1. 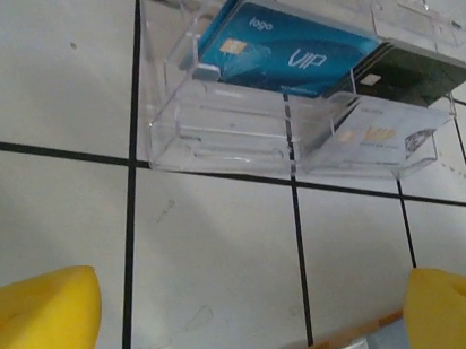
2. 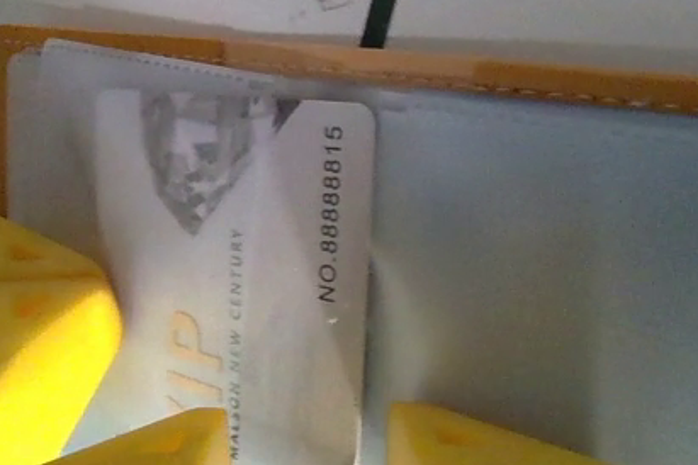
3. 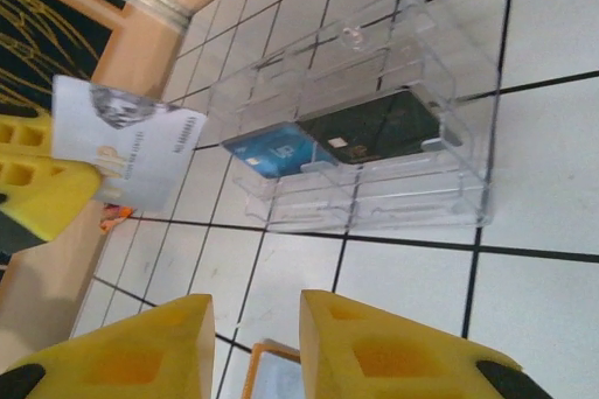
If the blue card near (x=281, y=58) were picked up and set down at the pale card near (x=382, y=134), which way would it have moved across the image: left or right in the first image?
right
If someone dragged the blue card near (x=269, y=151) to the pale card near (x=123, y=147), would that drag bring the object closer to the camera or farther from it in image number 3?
closer
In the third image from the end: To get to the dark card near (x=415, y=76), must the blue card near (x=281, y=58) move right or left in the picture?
right
